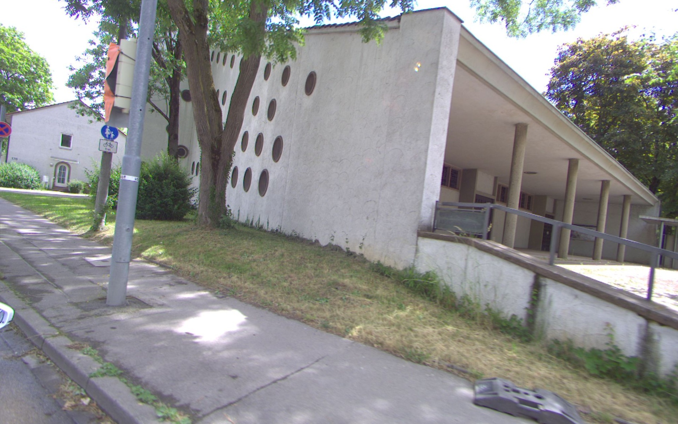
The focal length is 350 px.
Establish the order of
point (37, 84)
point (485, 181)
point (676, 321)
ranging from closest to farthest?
point (676, 321) < point (485, 181) < point (37, 84)

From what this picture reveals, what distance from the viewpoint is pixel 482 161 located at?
14999mm

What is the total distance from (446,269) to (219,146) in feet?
21.9

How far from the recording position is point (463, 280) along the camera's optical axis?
4944 millimetres

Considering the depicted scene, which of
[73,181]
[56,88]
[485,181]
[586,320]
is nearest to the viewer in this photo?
[586,320]

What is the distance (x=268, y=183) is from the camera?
1237cm

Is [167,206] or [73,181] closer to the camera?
[167,206]

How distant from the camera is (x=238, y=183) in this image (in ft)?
51.4

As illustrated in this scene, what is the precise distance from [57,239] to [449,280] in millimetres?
9065

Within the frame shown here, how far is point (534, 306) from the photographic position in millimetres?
4117

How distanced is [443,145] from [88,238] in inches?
354

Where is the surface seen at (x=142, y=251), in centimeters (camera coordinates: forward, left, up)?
(748, 424, -61)

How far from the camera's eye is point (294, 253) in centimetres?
703

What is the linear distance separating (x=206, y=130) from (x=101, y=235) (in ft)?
12.4

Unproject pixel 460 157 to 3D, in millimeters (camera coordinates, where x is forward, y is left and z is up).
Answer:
(14791, -5105, 2606)

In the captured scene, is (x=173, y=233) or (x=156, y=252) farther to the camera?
(x=173, y=233)

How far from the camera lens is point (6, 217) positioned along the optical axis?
11.6 m

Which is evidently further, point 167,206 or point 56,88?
point 56,88

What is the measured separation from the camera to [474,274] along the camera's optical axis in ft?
15.9

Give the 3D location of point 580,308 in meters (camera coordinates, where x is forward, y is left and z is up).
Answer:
(3.74, -2.57, -0.90)

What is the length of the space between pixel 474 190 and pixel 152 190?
13800mm

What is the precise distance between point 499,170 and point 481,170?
869 mm

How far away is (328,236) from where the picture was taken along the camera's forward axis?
8574 millimetres
